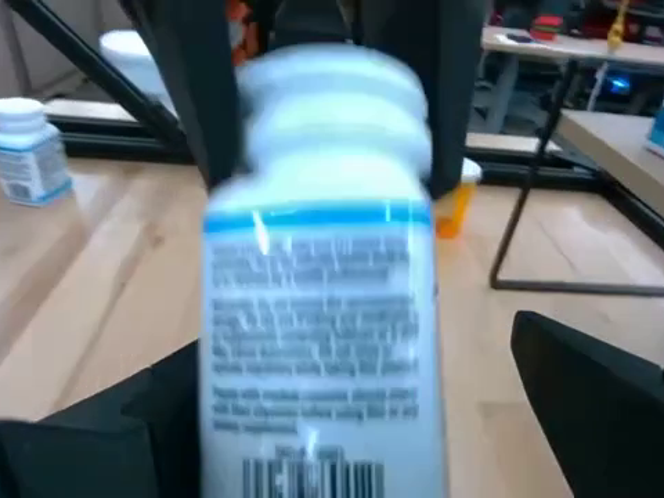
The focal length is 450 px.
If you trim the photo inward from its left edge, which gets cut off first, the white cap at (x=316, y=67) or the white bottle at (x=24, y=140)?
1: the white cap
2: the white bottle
2: the white bottle
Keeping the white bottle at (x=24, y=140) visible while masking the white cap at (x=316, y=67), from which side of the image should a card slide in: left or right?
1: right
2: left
1: right
